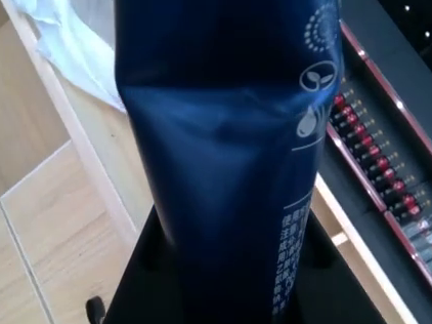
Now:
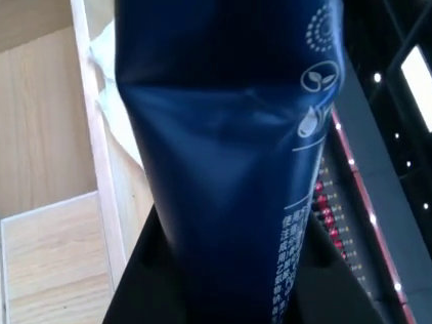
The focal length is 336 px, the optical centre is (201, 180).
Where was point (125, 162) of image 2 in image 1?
[93, 105]
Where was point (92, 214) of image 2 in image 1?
[73, 164]
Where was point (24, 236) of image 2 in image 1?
[23, 205]
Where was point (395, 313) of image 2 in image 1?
out of view
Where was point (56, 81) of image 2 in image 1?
[30, 67]
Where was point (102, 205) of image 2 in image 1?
[79, 151]
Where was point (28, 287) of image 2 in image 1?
[43, 248]
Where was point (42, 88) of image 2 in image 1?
[20, 79]
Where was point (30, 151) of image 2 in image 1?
[32, 143]
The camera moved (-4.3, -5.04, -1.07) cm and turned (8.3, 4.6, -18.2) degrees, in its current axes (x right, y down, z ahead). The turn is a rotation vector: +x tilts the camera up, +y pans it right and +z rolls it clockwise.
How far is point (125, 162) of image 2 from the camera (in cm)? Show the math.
Match in image 1: (93, 105)
Lens distortion: small
Corrected for the turn = (93, 105) rotated by (-8.3, -4.6, 18.2) degrees = (88, 119)
Parallax in y = 119 - 162 = -43 px
Pixels from centre = 119 - 180 = -61 px
Depth = (focal length * move down - pixels from centre * move ahead) / parallax = (336 * (-5.04) - (-61) * (-1.07)) / (-43) = (-1693.44 - 65.27) / (-43) = -1758.71 / (-43) = 40.9 cm
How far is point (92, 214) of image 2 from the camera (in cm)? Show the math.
Match in image 1: (73, 164)
Lens distortion: small
Corrected for the turn = (73, 164) rotated by (-8.3, -4.6, 18.2) degrees = (46, 167)
Parallax in y = 167 - 214 = -47 px
Pixels from centre = 167 - 180 = -13 px
Depth = (focal length * move down - pixels from centre * move ahead) / parallax = (336 * (-5.04) - (-13) * (-1.07)) / (-47) = (-1693.44 - 13.91) / (-47) = -1707.35 / (-47) = 36.3 cm
